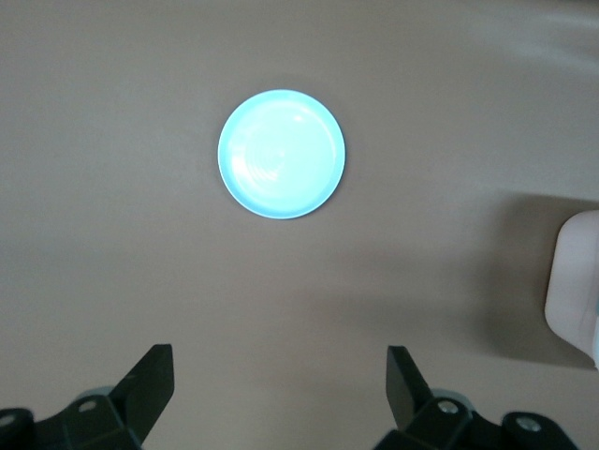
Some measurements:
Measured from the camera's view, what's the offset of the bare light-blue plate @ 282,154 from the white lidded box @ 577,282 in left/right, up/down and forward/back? Left: 39.6 cm, then up: 18.2 cm, then forward: 6.2 cm.
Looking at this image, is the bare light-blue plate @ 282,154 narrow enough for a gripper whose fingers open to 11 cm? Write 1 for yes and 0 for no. 0
